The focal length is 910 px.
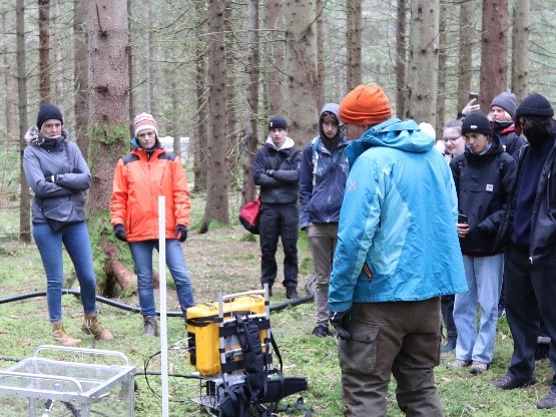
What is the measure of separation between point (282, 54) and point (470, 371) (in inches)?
359

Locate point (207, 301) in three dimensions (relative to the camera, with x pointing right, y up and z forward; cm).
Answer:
(-82, -109, 1054)

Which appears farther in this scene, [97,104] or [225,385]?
[97,104]

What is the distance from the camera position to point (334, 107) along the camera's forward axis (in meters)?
8.44

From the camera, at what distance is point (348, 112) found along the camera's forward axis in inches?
192

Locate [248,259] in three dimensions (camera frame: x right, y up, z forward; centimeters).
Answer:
(-45, -78, 1391)

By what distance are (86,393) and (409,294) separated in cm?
167

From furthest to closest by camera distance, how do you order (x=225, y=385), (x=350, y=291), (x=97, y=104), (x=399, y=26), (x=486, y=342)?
(x=399, y=26), (x=97, y=104), (x=486, y=342), (x=225, y=385), (x=350, y=291)

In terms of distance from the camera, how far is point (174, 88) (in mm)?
29194

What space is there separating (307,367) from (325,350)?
1.97 ft

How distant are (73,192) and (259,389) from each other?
2994mm

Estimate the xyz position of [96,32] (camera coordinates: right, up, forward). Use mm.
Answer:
(-2013, 1936, 10115)

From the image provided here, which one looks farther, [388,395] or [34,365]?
[388,395]

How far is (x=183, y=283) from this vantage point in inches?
333

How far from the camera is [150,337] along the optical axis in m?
8.66

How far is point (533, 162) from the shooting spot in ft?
22.7

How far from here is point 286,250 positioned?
35.2ft

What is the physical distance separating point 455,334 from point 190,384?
240 centimetres

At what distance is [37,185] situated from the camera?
8.01 meters

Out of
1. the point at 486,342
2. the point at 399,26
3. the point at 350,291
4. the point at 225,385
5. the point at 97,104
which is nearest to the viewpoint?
the point at 350,291

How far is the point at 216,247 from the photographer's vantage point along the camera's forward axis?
15.4 m

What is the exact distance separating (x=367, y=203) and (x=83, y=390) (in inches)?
65.9

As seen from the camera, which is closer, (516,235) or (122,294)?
(516,235)
